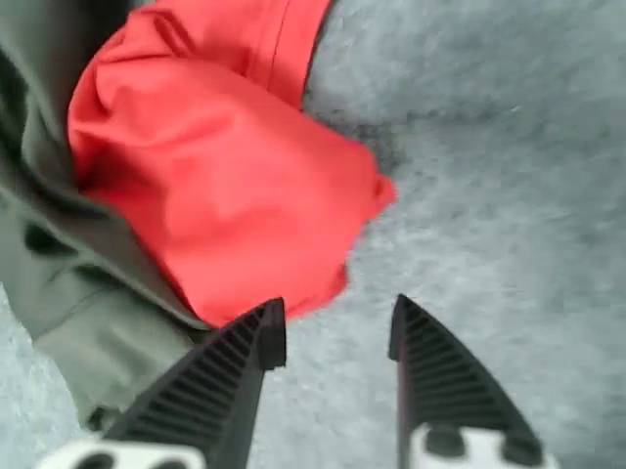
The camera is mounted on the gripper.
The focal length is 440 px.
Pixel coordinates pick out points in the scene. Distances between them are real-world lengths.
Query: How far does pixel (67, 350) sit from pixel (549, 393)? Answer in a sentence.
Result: The distance is about 9.3 in.
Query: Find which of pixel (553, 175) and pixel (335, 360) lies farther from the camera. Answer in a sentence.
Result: That's pixel (335, 360).
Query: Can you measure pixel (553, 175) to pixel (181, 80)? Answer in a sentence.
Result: That's roughly 6.3 in.
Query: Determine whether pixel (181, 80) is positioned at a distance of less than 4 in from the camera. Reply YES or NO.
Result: NO
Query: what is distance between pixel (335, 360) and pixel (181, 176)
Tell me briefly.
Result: ~4.7 in
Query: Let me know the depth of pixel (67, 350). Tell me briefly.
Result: Approximately 8.3 in.
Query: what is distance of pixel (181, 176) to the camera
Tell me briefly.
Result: Somewhere near 7.9 in.
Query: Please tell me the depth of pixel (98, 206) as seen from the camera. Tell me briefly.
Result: About 8.2 in.
